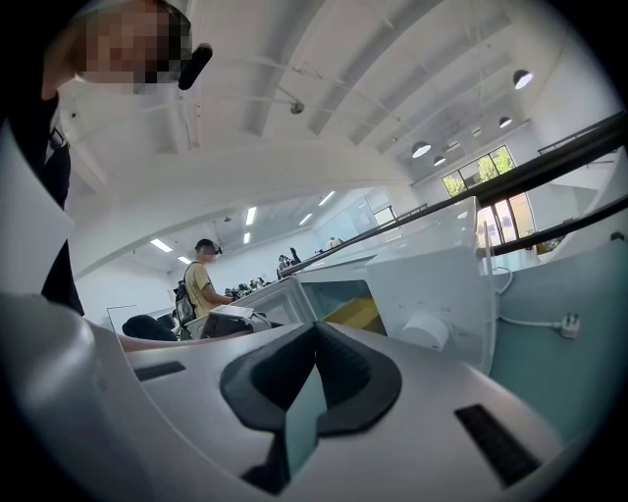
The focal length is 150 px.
Q1. How far off is the point at (294,131) from whoever took this picture?
A1. That's 2.62 metres.

Q2. distance between the point at (281,116) and the point at (339,286)?
A2. I'd say 3.05 metres.

Q3. Say the depth of the point at (339,286).
A3. About 0.52 metres.

Q4. Tell me the distance between the camera and the point at (243,297).
A4. Somewhere near 0.39 metres.

Q5. How far would I have to move to get from the point at (243,297) to the point at (304,117) in a straight line?
A5. Around 3.35 metres, point to point.

